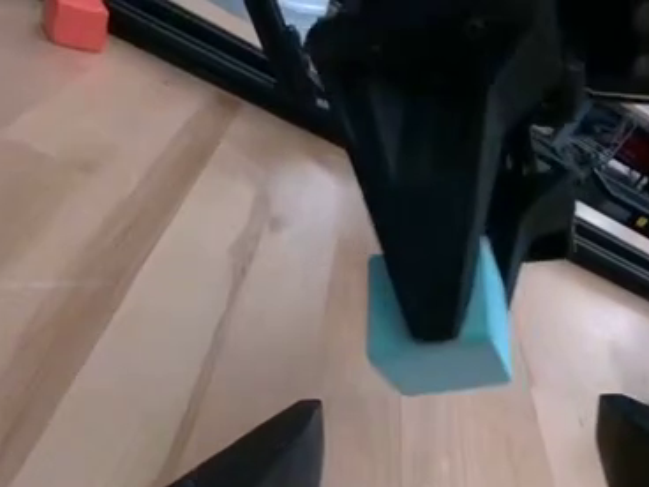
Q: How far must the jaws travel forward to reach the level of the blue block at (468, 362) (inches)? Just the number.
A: 0.8
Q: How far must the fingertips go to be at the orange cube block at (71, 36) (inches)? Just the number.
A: 16.1
